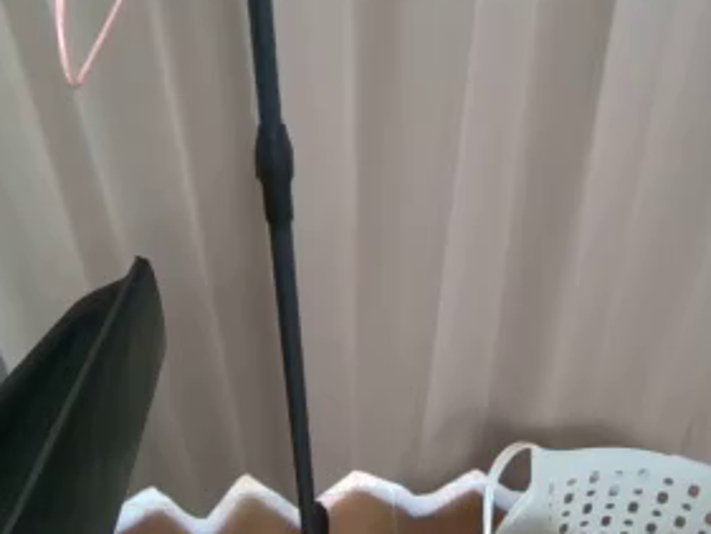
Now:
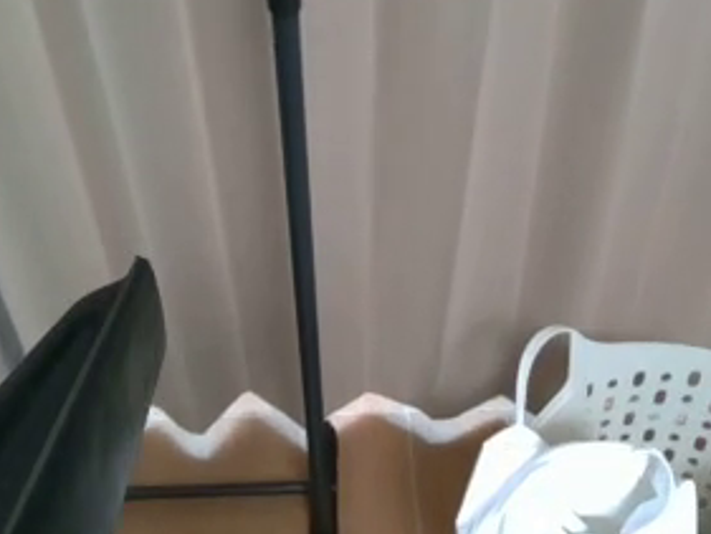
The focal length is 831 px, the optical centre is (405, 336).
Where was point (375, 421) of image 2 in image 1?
[362, 497]
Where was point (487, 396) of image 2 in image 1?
[463, 470]
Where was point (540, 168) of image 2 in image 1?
[504, 289]
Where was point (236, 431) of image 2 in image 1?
[235, 513]
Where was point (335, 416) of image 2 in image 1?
[325, 495]
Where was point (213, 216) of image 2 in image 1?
[213, 334]
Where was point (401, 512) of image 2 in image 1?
out of view
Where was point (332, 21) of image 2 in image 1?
[317, 181]
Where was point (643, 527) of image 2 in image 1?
out of view
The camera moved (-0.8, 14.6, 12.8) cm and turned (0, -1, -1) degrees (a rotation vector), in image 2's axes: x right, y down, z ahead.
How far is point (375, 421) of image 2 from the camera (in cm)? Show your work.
Match in image 1: (362, 497)
Lens distortion: small
Without the rotation = (362, 497) rotated by (0, 1, 1) degrees = (374, 496)
Parallax in y = 496 - 421 = 75 px
Pixels from centre = 496 - 336 = 160 px
Depth = (focal length * move down - pixels from centre * move ahead) / parallax = (831 * 14.6 - 160 * 12.8) / 75 = (12132.6 - 2048) / 75 = 10084.6 / 75 = 134.5 cm
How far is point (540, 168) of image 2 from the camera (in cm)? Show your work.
Match in image 1: (504, 289)
Lens distortion: small
Without the rotation = (504, 289) rotated by (0, 1, 1) degrees = (520, 291)
Parallax in y = 291 - 168 = 123 px
Pixels from centre = 291 - 336 = -45 px
Depth = (focal length * move down - pixels from centre * move ahead) / parallax = (831 * 14.6 - (-45) * 12.8) / 123 = (12132.6 - (-576)) / 123 = 12708.6 / 123 = 103.3 cm
